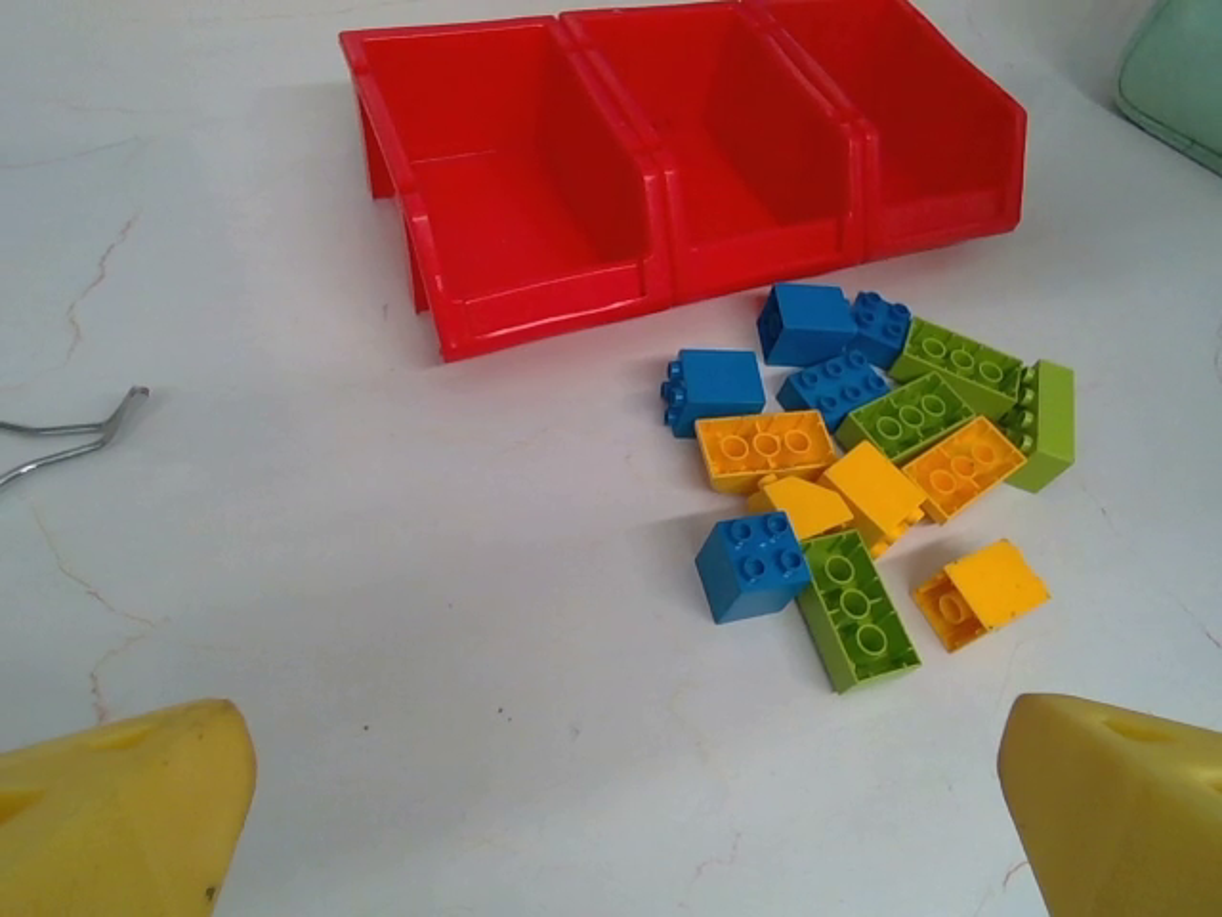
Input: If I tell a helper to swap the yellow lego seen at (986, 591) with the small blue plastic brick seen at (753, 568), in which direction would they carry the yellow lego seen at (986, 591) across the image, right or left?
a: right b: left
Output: b: left
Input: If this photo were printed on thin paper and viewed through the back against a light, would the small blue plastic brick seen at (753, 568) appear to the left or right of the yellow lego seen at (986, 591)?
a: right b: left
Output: a: right
